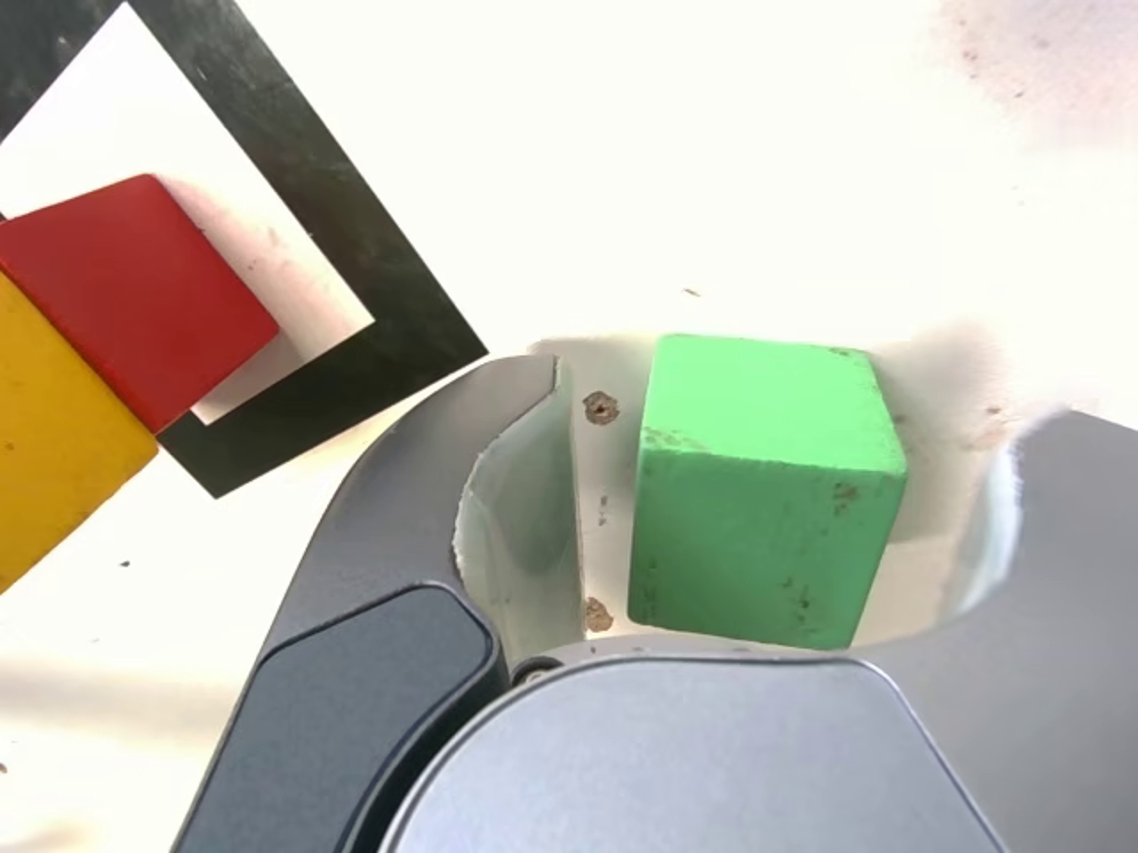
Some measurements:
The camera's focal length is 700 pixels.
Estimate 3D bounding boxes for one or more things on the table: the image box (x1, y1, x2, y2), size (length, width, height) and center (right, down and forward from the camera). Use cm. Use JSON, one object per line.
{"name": "green cube", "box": [629, 336, 907, 649], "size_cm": [3.8, 3.7, 4.3], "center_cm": [3.3, 0.9, 12.7]}

